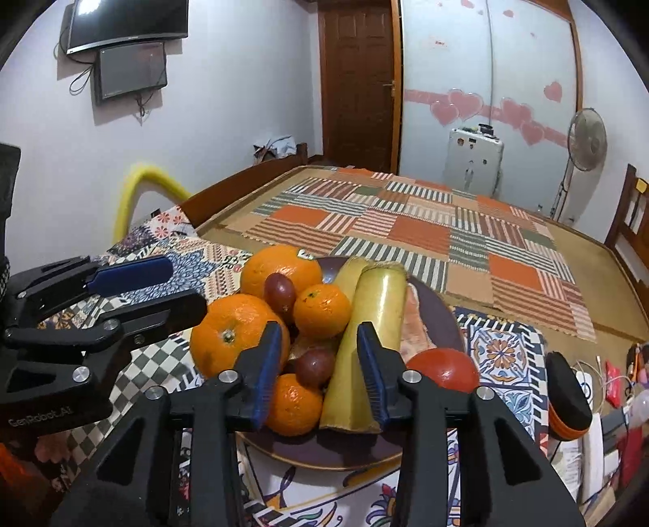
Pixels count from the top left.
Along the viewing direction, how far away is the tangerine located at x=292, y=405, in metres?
about 0.116 meters
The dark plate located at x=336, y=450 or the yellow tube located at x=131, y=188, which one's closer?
the dark plate
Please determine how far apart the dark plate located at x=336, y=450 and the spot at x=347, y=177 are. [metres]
about 1.140 meters
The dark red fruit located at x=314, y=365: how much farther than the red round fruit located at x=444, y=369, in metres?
about 0.022 meters
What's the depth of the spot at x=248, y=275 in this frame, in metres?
about 0.180 meters
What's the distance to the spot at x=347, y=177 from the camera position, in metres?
about 1.114 meters
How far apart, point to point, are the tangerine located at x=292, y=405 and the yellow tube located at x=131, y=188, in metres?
about 1.355 meters
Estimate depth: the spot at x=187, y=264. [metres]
about 0.301 meters
